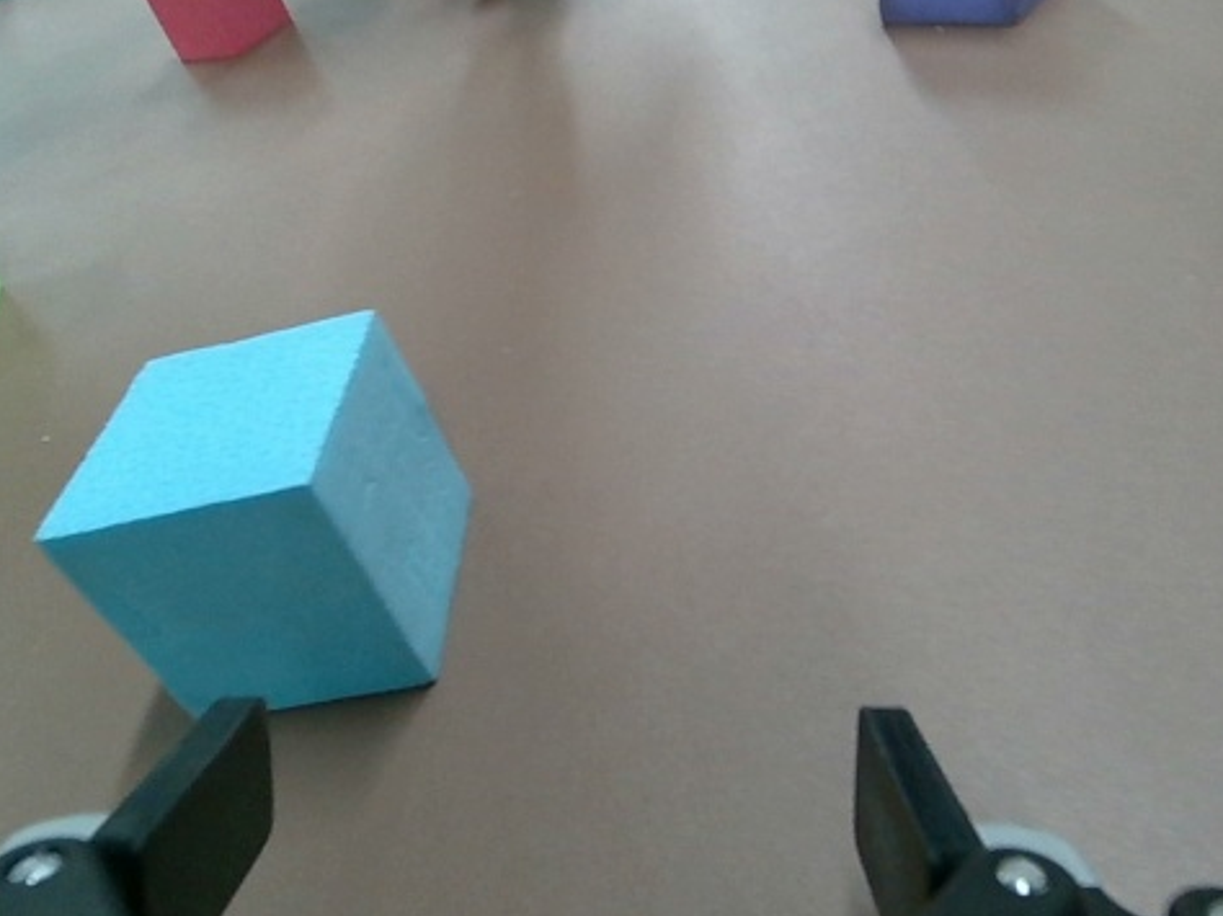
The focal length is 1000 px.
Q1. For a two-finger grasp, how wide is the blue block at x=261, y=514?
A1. Approx. 92 mm

